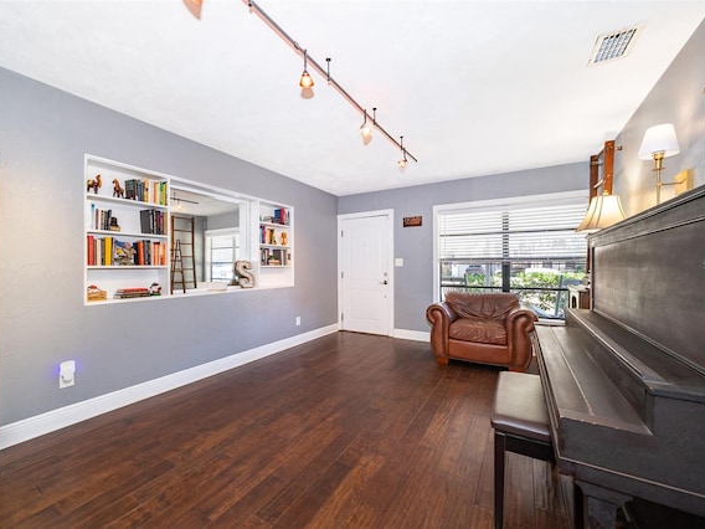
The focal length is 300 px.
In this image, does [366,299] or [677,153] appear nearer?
[677,153]

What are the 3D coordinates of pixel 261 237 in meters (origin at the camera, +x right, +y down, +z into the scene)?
(-1.25, -0.37, 4.07)

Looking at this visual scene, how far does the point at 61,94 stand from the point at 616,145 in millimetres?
4985

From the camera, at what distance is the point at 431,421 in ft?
7.68

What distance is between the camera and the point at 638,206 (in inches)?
101

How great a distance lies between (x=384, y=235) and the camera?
5.13 m

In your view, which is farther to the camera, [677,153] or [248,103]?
[248,103]

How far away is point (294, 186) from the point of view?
4554mm

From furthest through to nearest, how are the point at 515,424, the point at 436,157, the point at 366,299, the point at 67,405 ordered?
the point at 366,299, the point at 436,157, the point at 67,405, the point at 515,424

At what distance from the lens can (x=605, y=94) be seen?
235cm

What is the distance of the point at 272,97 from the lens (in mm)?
2336

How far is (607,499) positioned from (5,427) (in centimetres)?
328

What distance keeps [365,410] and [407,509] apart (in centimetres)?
103

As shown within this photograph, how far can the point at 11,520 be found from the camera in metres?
1.43

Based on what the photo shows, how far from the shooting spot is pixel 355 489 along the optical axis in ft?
5.38

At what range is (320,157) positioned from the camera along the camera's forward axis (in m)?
3.60

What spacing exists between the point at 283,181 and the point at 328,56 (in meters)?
2.59

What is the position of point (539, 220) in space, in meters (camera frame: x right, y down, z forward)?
(2.57, -0.61, 4.14)

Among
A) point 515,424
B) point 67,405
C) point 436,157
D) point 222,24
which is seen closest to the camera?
point 515,424

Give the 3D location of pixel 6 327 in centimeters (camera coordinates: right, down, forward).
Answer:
(-233, 42, 199)

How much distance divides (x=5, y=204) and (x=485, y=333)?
14.3 feet

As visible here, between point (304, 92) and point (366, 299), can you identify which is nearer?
point (304, 92)

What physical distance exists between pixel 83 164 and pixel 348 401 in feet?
9.65
